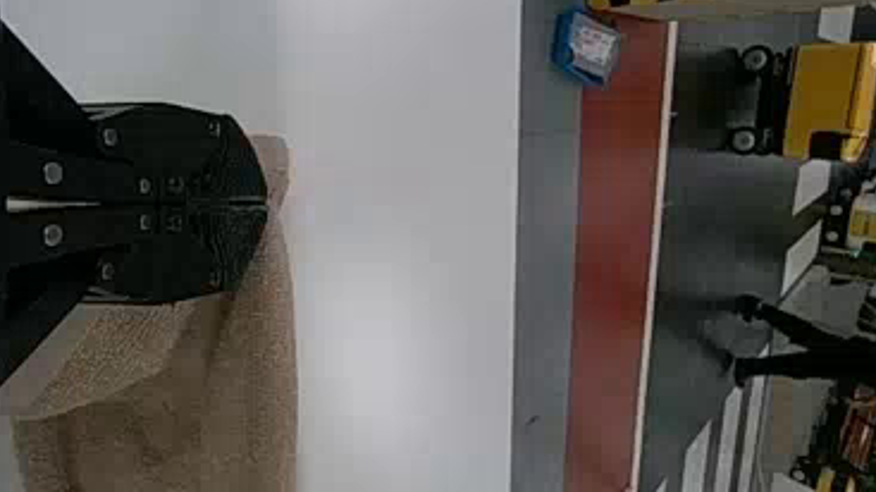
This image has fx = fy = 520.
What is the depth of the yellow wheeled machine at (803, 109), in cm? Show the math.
Physical span ~ 70.8 cm
Edges: (800, 158), (809, 47)
Span in the image = sqrt((809 - 800)**2 + (158 - 47)**2) = 111 px
Distance = focal length * physical span / span in the image = 520 * 70.8 / 111 = 331.7 cm
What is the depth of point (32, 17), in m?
0.251
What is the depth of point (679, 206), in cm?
312.5
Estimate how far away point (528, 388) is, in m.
2.152
